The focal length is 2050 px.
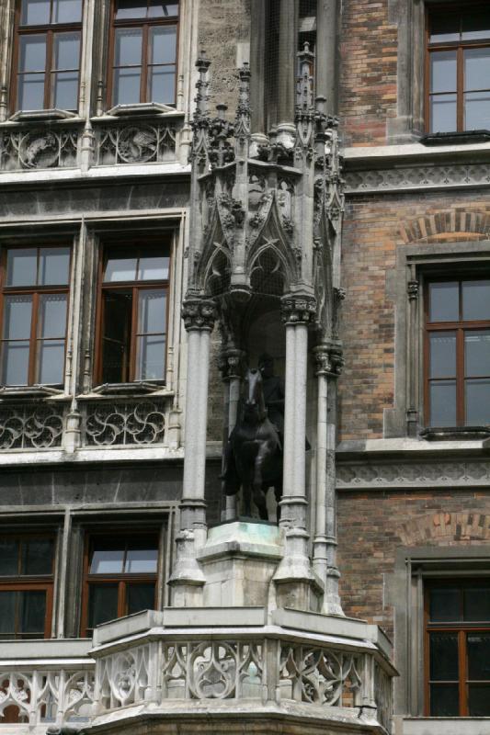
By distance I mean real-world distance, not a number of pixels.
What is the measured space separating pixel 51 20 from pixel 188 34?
1.69m

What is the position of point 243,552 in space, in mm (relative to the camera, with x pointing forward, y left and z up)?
(19484, 17, -1760)

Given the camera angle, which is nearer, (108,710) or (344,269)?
(108,710)

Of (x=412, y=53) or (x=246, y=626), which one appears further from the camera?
(x=412, y=53)

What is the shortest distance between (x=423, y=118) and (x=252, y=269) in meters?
3.29

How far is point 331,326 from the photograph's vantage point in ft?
69.6

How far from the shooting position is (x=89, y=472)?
2162cm

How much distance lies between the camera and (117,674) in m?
18.4

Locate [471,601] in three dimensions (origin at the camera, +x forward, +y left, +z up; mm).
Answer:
(20703, -2283, -2362)

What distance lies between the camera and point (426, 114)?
22.4 metres

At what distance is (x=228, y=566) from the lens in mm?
19500

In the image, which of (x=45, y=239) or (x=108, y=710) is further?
(x=45, y=239)

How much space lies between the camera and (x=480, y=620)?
2059 centimetres

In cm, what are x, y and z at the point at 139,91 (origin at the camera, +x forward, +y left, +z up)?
(2300, 119, 310)

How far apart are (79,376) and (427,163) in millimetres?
4383

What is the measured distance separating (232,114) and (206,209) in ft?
7.33

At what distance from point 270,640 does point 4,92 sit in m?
8.18

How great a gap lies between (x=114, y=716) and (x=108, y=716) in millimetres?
110

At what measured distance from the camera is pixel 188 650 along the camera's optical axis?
17922 mm

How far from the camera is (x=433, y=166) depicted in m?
22.0

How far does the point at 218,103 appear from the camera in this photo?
74.3 feet
